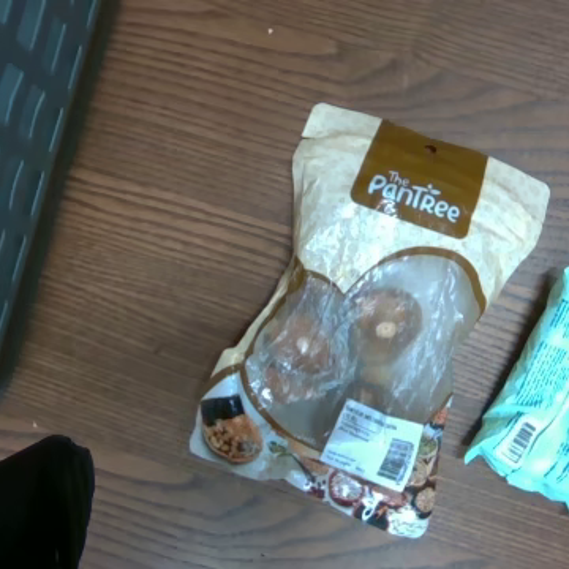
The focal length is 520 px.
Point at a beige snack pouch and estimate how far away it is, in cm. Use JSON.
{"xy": [418, 214], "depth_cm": 28.5}
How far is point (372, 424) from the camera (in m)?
0.28
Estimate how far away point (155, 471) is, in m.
0.31
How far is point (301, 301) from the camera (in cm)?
28.2
